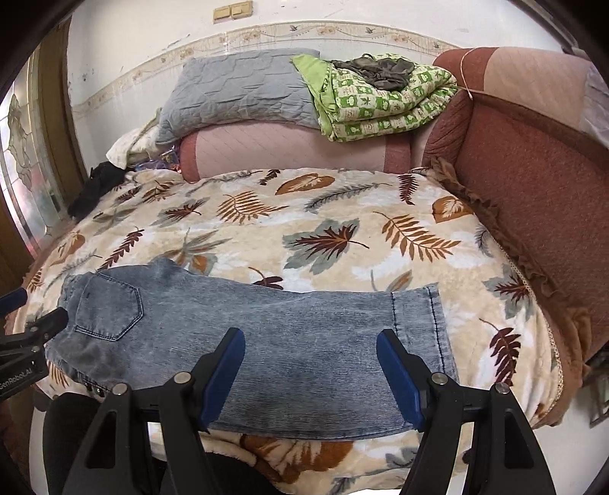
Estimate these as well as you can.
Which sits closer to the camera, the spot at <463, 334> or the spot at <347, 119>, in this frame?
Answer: the spot at <463, 334>
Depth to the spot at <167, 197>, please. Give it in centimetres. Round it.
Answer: roughly 61 cm
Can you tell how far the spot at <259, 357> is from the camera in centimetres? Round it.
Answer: roughly 23 cm
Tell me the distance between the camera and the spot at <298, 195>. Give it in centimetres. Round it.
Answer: roughly 54 cm
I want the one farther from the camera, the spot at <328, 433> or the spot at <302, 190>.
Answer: the spot at <302, 190>
